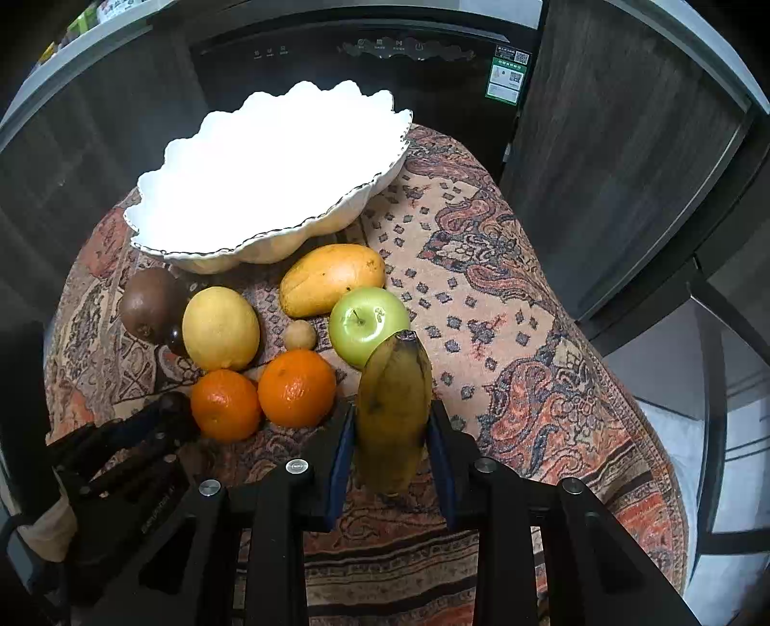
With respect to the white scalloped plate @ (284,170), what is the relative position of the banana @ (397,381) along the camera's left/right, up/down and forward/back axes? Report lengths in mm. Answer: 116 to the right / 191 down / 181 back
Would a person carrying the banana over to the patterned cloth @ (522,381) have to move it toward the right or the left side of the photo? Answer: right
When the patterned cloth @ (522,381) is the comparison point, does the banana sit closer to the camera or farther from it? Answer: closer
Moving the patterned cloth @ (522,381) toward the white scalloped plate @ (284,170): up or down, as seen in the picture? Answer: up
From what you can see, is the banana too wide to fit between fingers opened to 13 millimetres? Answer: Yes.
